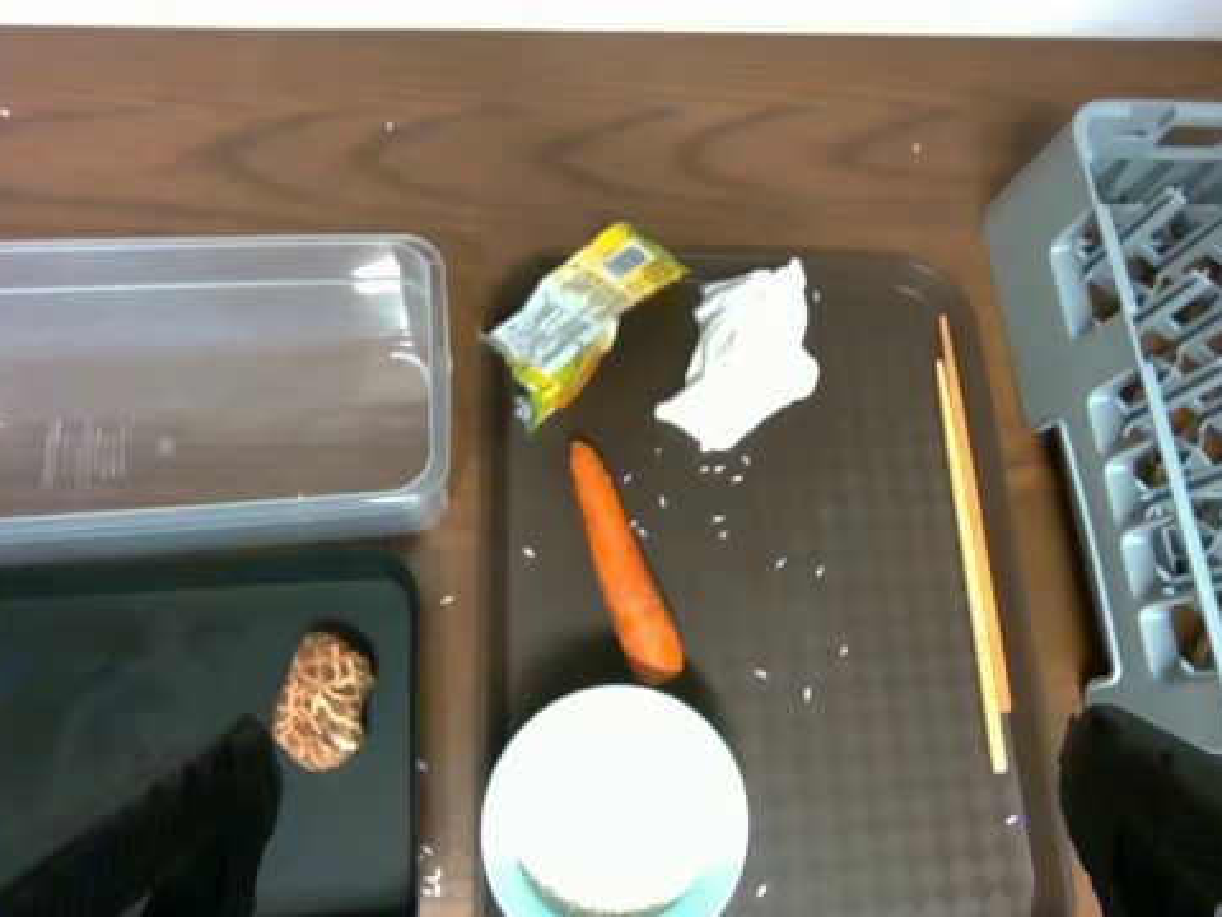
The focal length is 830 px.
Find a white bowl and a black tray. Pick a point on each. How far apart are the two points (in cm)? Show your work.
White bowl: pixel (617, 813), depth ≈ 39.7 cm
Black tray: pixel (82, 714), depth ≈ 39.6 cm
Gap in the image plane ≈ 26.3 cm
Depth gap = 39.7 - 39.6 = 0.1 cm
Straight-line distance = sqrt(gap in the image plane^2 + depth gap^2) = sqrt(26.3^2 + 0.1^2) = 26.3 cm
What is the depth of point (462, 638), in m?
0.43
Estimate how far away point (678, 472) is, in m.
0.47
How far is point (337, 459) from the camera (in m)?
0.45
